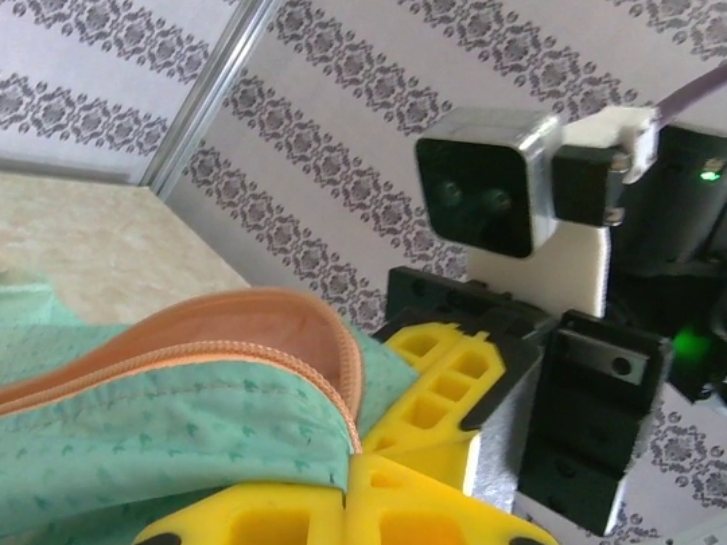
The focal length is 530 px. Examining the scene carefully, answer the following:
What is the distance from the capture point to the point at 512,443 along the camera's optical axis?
0.160 metres

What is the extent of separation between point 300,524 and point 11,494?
0.171 feet

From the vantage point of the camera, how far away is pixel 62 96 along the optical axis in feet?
2.143

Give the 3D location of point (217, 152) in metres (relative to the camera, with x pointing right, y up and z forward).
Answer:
(-0.237, 0.194, 0.855)

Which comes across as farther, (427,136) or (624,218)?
(624,218)

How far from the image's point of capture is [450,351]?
166 mm

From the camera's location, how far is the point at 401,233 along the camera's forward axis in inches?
30.03

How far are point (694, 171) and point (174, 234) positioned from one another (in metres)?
0.676

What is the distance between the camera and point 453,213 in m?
0.182

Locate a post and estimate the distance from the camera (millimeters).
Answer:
(221, 74), 817 millimeters

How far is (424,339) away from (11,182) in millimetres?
619

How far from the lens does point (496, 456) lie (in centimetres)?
15.2

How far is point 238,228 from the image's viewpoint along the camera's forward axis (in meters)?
0.850

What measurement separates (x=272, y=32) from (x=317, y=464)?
2.746 feet

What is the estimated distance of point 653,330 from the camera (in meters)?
0.246

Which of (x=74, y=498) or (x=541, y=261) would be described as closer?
(x=74, y=498)

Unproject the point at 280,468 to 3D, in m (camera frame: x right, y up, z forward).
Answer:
(-0.012, -0.028, 0.075)
